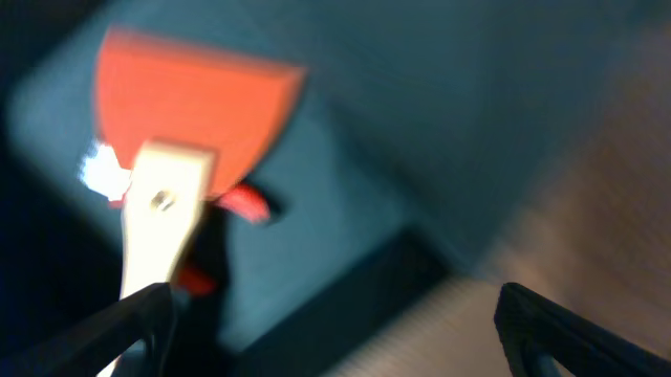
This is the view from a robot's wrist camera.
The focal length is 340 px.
[request] Tell me whether the jaws would still fall short of the scraper at 199,105 once pushed 30 centimeters along their axis.
[1] Yes
[2] No
[reply] 2
[request] Horizontal and vertical move so the jaws point at the scraper at 199,105?
[1] 6.8 centimeters to the left; 3.7 centimeters up
[2] 6.8 centimeters to the right; 3.7 centimeters up
[3] 6.8 centimeters to the left; 3.7 centimeters down
[4] 6.8 centimeters to the right; 3.7 centimeters down
[reply] 1
